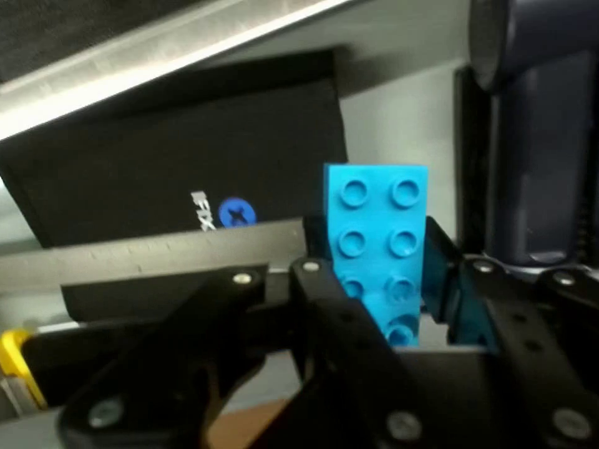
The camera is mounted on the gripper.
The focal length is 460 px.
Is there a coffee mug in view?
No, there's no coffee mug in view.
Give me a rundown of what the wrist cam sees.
A light blue toy brick with round studs sits near the middle, by black gripper fingers with visible screws. Behind it are a flat black item with a small logo, metal strips, and a dark object on the right. Part of something yellow shows at the lower left.
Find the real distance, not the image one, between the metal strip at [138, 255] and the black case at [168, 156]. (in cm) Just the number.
6.2
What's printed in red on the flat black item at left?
The printing is white, not red.
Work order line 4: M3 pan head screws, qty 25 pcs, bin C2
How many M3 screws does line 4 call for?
Line 4 calls for 25 pcs.
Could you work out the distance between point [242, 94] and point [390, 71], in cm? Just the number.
8.6
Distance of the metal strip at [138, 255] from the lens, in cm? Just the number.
27.2
